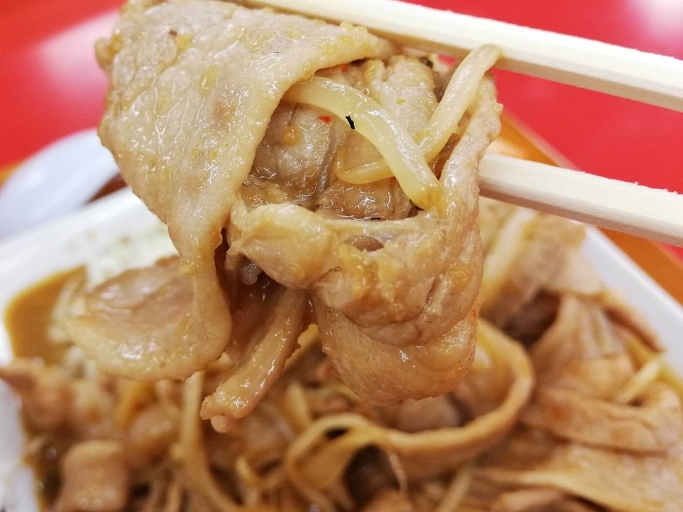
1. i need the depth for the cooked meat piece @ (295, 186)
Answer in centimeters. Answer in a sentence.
The cooked meat piece @ (295, 186) appears at a camera distance of 14.0 cm.
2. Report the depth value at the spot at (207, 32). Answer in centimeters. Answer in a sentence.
The z-distance from the camera to the spot at (207, 32) is 15.1 cm.
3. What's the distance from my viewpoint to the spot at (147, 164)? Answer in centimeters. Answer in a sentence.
The spot at (147, 164) sits 14.6 cm from the camera.
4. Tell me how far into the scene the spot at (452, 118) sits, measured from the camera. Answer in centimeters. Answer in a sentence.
The spot at (452, 118) appears at a camera distance of 13.5 cm.
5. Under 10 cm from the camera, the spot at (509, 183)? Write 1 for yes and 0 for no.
0
